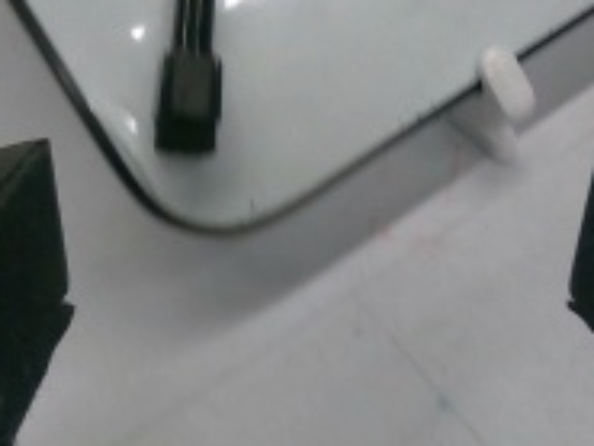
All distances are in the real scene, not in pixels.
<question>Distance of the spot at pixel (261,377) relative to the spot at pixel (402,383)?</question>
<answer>40 mm</answer>
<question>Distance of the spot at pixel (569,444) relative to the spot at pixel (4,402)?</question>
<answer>152 mm</answer>
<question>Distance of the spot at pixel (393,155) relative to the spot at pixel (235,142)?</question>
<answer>72 mm</answer>
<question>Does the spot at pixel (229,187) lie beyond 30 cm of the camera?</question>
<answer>No.</answer>
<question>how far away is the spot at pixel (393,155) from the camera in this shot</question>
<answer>About 243 mm.</answer>
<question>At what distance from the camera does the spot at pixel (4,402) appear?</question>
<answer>Around 83 mm.</answer>
